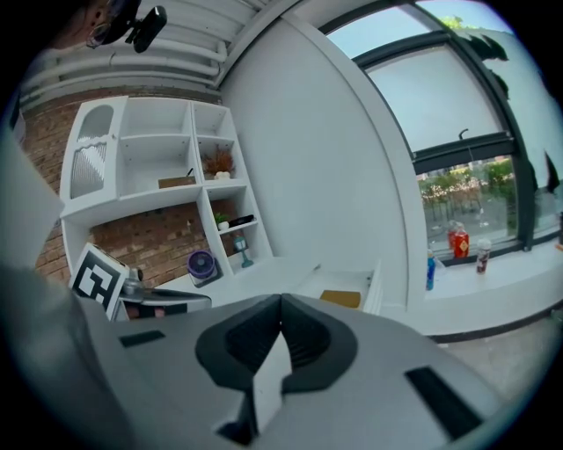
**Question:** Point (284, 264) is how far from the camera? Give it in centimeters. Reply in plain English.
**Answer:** Depth: 67.3 centimetres.

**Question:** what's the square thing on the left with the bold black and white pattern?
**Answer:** a fiducial marker tag

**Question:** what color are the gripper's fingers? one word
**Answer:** black

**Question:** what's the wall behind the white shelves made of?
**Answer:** brick

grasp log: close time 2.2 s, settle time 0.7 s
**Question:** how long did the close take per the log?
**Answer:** 2.2 s

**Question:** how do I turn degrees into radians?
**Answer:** Multiply the degrees by pi and divide by 180.

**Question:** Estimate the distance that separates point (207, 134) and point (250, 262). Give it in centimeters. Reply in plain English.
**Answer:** Looks like 103.4 centimetres.

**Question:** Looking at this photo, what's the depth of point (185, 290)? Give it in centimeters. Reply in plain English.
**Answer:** Approximately 60.5 centimetres.

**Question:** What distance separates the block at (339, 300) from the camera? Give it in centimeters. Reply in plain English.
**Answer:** Around 42.1 centimetres.

